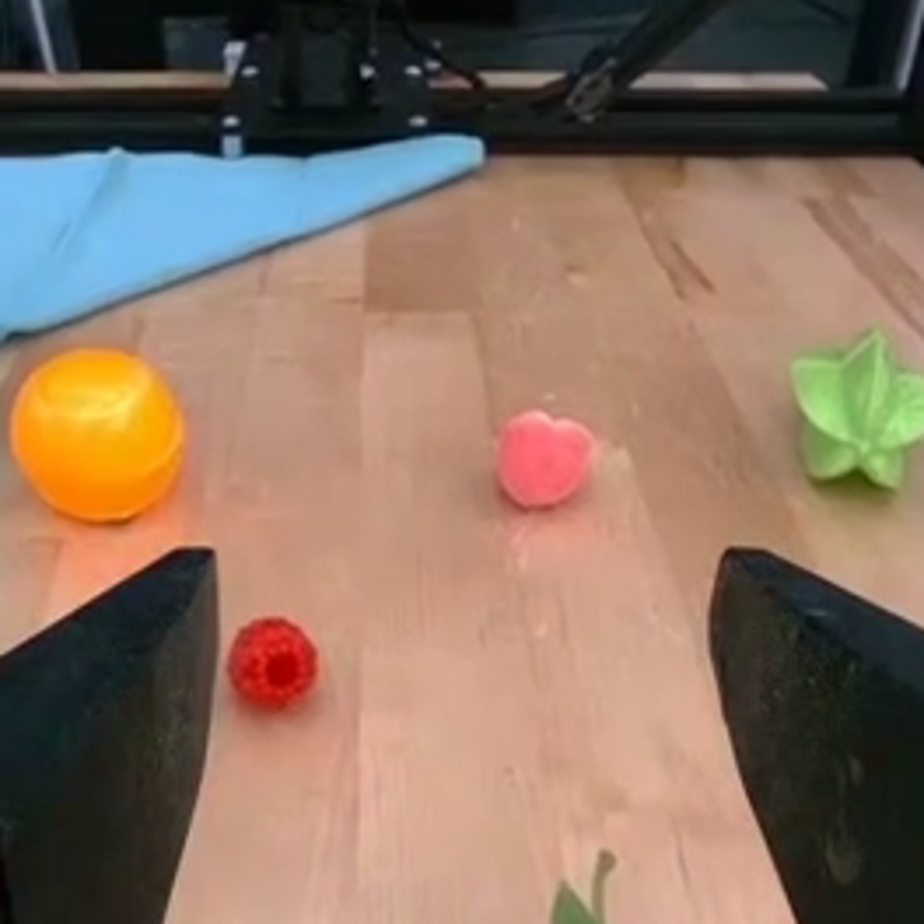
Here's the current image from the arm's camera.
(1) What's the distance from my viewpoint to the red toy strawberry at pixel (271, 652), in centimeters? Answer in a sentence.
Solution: That's 29.4 cm.
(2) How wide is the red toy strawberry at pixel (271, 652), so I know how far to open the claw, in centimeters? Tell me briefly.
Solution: Close to 2.3 cm.
